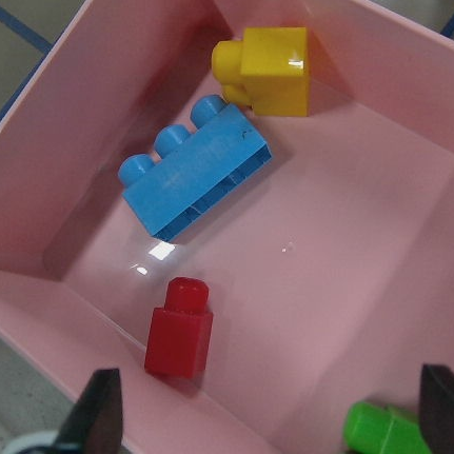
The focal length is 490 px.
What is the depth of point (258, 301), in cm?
32.8
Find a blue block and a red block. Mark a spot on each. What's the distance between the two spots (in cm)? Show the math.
Blue block: pixel (202, 166), depth ≈ 31.5 cm
Red block: pixel (179, 337), depth ≈ 30.1 cm
Difference across the image ≈ 10.7 cm
Depth difference = 31.5 - 30.1 = 1.4 cm
Straight-line distance = sqrt(difference across the image^2 + depth difference^2) = sqrt(10.7^2 + 1.4^2) = 10.8 cm
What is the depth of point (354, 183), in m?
0.329
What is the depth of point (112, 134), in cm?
35.7
